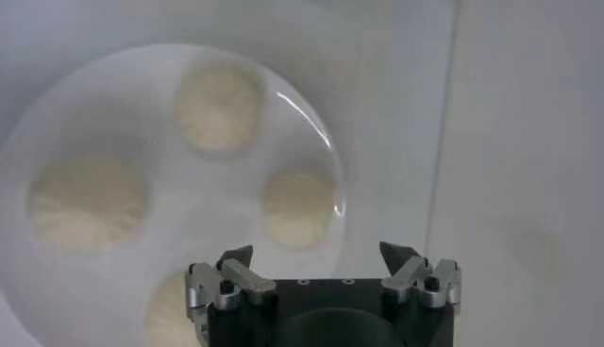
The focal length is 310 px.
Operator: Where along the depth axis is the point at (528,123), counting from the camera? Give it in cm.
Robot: 34.2 cm
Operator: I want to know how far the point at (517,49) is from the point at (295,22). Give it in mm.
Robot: 263 mm
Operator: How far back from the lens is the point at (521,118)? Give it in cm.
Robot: 34.9 cm
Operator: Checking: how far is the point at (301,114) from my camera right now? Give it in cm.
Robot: 34.4 cm
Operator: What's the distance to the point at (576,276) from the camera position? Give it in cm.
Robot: 29.0 cm
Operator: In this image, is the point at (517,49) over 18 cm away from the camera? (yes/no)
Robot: yes
